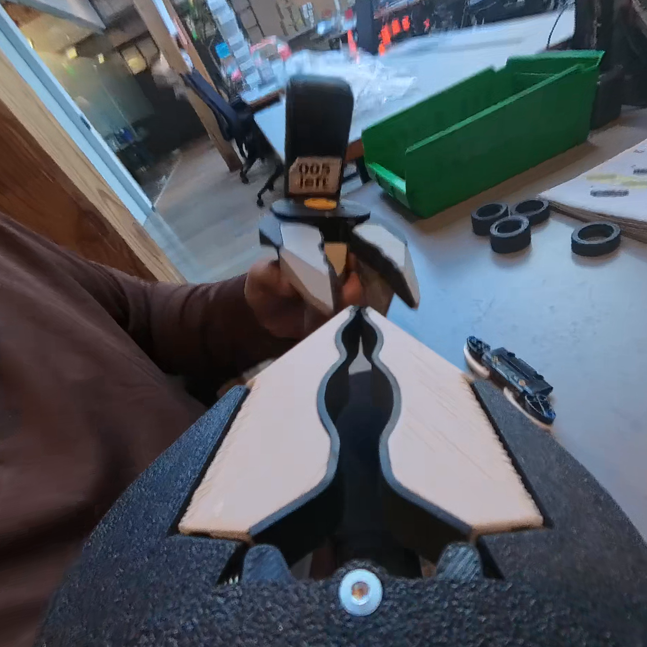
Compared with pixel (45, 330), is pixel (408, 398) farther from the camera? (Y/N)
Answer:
N
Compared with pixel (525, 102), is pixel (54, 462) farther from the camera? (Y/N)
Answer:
N
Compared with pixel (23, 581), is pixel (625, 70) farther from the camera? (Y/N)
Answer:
Y
